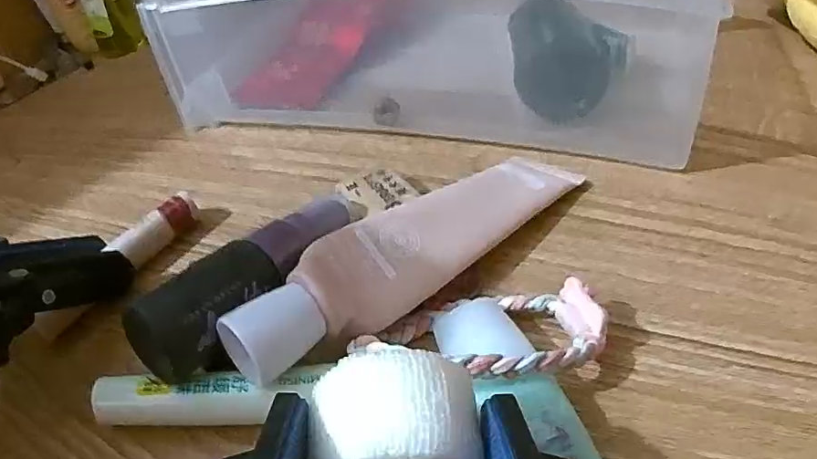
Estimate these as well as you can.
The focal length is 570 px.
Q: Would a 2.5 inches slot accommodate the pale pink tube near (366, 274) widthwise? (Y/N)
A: Y
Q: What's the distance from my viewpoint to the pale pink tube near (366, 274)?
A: about 6.4 inches
